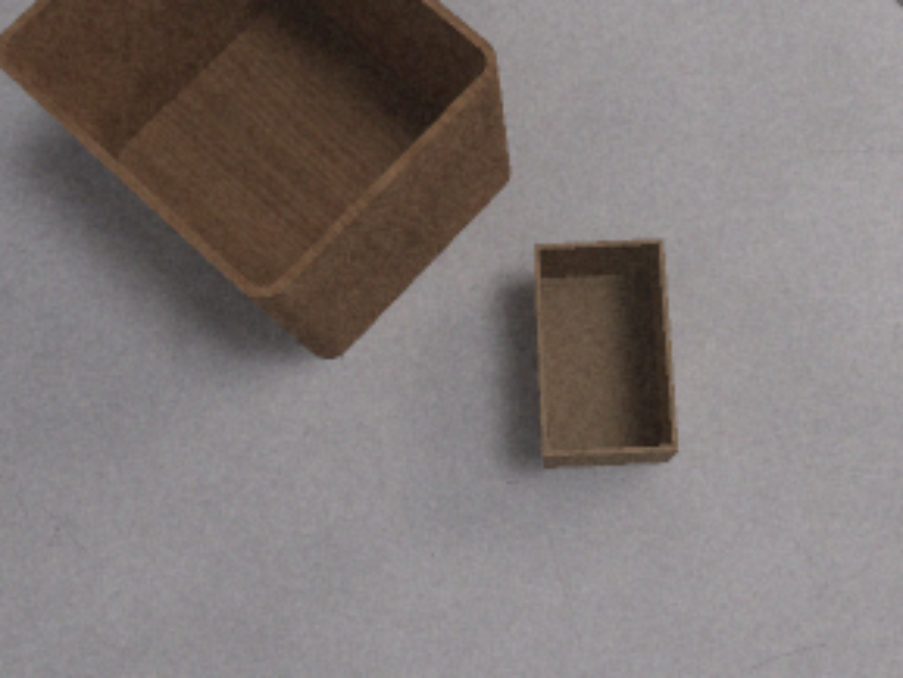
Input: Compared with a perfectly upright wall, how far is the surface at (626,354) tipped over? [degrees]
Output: 90°
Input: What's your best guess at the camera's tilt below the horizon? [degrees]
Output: 75°
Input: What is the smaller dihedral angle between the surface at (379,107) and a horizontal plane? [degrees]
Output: 0°
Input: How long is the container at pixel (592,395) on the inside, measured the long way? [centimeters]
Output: 6.4 centimetres
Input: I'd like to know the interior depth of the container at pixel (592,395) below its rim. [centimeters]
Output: 3.1 centimetres
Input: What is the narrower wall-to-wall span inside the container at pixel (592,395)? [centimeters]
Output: 3.8 centimetres
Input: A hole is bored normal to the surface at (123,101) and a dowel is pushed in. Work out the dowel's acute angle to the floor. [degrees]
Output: 0°
